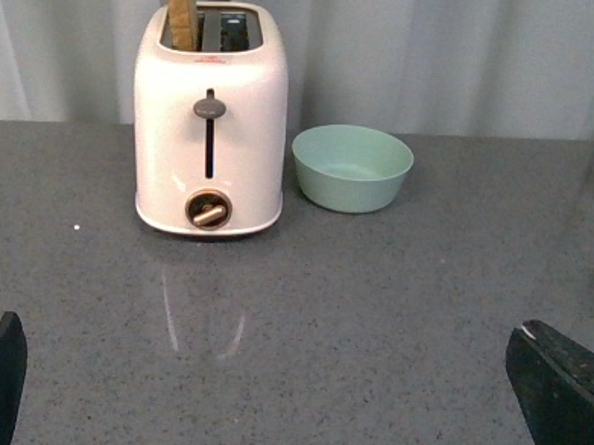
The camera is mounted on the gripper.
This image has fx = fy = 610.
- What is the fingertip distance to the white toaster (centimetres)? Reply in plain English.
- The Euclidean distance from the gripper fingertips to the white toaster is 37.7 cm.
